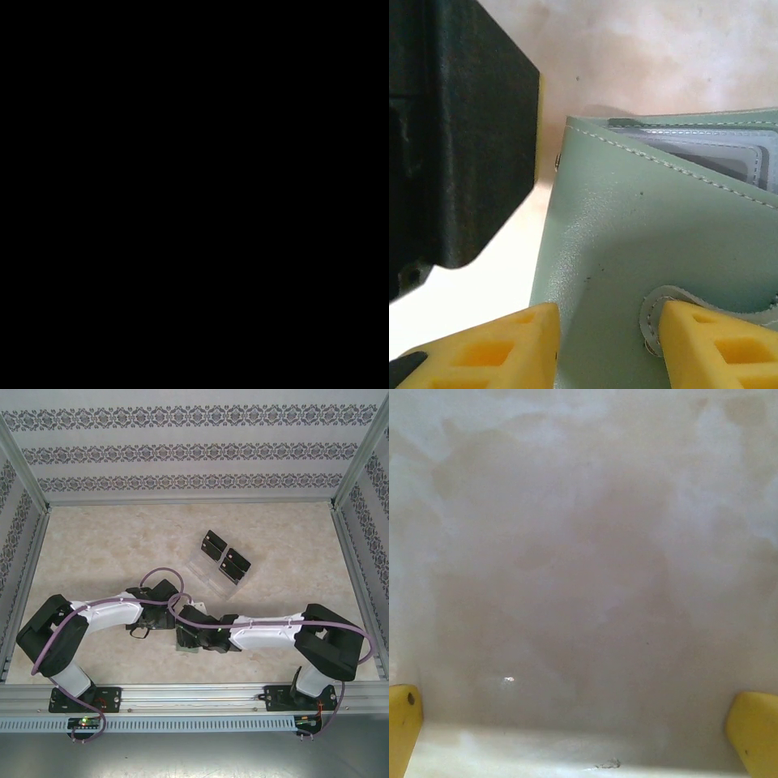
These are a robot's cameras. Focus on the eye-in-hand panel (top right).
Question: Figure out the distance from the fingertips to the card holder at (676, 236). Answer in cm.
Answer: ~3.0 centimetres.

